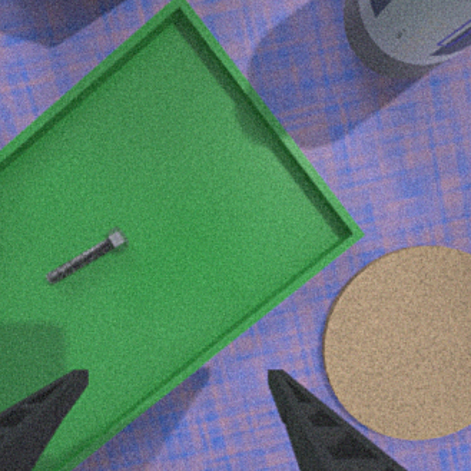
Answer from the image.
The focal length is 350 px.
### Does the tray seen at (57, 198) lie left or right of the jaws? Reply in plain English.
To grasp the tray seen at (57, 198), the jaws have to slide left.

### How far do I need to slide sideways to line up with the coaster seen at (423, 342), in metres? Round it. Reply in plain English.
Relative to the jaws, the side-to-side position of the coaster seen at (423, 342) is 0.12 metres to the right.

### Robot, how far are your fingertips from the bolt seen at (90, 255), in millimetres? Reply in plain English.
From the fingertips, the distance to the bolt seen at (90, 255) comes to 68 millimetres.

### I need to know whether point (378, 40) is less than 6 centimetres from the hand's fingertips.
No.

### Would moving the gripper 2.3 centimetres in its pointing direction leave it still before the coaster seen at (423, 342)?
Yes.

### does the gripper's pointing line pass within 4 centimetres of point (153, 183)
No.

